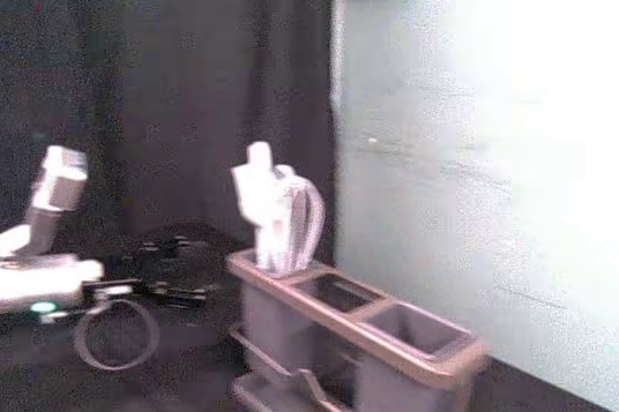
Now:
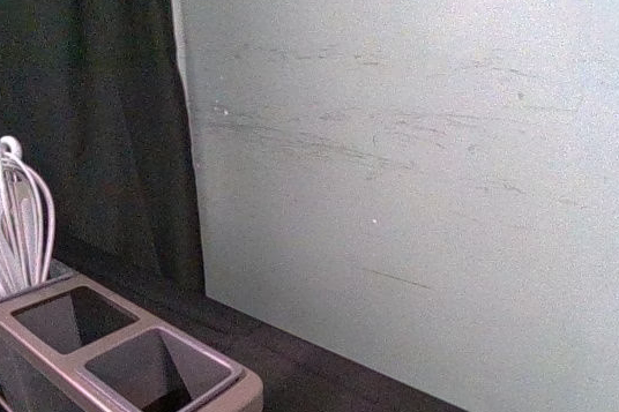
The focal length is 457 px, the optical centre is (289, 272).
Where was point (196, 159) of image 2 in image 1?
[340, 180]
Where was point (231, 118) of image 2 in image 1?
[377, 145]
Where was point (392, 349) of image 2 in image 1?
[519, 364]
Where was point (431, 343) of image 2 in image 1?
[561, 361]
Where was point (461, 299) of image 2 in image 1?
[597, 321]
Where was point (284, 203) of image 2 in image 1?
[422, 222]
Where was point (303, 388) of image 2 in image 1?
hidden
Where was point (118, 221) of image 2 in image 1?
hidden
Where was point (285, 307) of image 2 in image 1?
hidden
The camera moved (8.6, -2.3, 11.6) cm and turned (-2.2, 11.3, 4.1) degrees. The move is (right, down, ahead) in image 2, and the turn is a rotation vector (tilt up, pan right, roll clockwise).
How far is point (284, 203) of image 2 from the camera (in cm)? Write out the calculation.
Match in image 1: (422, 222)
Lens distortion: small
With the camera's turn undone = (422, 222) rotated by (2.2, -11.3, -4.1) degrees = (325, 200)
Disparity in x = 325 − 284 = 41 px
Pixels from centre = 325 − 289 = 36 px
Depth = (focal length × move right − pixels from centre × move ahead) / disparity = (457 × 8.6 − 36 × 11.6) / 41 = (3930.2 − 417.6) / 41 = 3512.6 / 41 = 85.7 cm
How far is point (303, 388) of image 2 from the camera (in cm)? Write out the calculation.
Match in image 1: hidden, so can't triangulate
Depth by eye ≈ 44.2 cm
